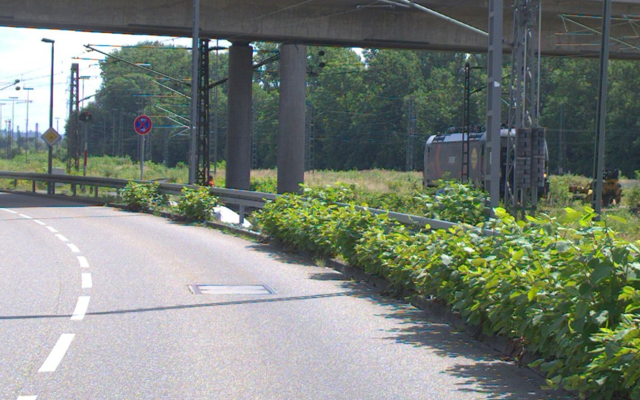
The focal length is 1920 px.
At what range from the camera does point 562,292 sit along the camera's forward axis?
12914mm

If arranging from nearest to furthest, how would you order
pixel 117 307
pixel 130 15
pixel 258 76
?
1. pixel 117 307
2. pixel 130 15
3. pixel 258 76

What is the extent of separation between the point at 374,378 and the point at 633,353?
3487 mm

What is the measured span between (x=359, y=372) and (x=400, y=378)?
0.49 meters

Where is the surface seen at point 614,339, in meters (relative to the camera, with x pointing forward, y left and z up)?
(11.32, -1.74, -0.82)

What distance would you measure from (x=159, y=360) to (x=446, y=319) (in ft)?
14.9

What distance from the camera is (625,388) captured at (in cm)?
1078

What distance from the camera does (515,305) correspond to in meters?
14.0

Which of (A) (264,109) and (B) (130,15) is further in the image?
(A) (264,109)

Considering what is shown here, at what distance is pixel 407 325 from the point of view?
17.8 meters

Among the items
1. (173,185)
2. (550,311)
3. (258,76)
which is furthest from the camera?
(258,76)

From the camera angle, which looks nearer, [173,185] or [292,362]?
[292,362]

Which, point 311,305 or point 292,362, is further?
point 311,305

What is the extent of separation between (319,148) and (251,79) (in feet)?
25.1

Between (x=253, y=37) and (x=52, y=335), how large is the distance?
61.9 m

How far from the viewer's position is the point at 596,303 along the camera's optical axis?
11.4 metres

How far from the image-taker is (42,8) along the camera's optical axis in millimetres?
64675

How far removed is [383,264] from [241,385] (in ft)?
36.1

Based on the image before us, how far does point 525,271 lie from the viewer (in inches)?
529

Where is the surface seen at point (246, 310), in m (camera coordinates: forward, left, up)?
(19.48, 0.74, -1.12)

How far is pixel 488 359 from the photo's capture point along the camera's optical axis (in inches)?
579

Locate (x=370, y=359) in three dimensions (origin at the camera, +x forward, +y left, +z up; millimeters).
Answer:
(14798, -384, -1219)

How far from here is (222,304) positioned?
20.2 meters
